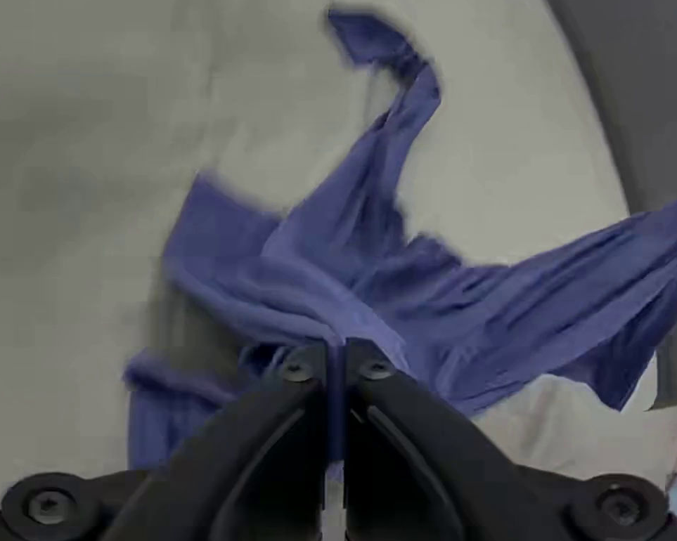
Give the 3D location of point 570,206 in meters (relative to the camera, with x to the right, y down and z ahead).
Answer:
(0.441, -0.100, 0.676)

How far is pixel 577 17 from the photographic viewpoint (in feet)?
3.423

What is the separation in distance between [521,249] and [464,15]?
1.479 ft

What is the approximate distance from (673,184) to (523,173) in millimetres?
661

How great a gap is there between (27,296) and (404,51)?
459mm

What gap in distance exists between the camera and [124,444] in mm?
216

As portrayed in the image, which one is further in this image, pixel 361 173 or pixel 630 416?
pixel 630 416

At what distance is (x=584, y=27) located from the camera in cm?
102.2

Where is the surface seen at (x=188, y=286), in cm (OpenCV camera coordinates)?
(-9.4, 1.3, 24.5)

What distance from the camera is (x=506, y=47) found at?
69.8 cm

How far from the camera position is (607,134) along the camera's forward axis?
3.243 feet

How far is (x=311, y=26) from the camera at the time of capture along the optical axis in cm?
36.7

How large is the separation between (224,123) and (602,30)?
1353mm

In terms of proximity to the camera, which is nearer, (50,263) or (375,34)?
(50,263)

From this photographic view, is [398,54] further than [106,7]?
Yes

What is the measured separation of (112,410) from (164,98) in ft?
0.733

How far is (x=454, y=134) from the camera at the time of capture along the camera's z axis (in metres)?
0.482

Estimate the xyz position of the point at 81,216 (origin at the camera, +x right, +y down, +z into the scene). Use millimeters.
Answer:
(-164, -26, 221)

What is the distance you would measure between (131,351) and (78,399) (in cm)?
4.7

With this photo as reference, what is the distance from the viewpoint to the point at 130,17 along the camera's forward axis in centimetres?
24.8

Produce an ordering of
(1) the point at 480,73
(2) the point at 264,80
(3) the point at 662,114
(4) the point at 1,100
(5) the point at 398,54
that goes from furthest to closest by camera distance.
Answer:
(3) the point at 662,114 > (1) the point at 480,73 > (5) the point at 398,54 > (2) the point at 264,80 > (4) the point at 1,100

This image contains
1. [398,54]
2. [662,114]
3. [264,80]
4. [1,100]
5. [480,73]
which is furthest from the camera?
[662,114]

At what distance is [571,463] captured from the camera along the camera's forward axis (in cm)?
51.1
